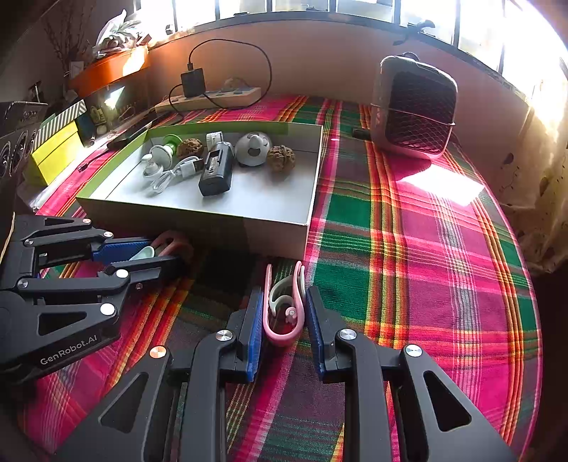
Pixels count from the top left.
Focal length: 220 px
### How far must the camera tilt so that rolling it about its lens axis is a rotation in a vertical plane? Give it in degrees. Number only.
49

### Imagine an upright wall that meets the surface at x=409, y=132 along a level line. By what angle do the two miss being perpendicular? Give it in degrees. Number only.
86

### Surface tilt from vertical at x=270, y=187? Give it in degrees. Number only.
89

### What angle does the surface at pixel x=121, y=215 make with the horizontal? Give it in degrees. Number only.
90

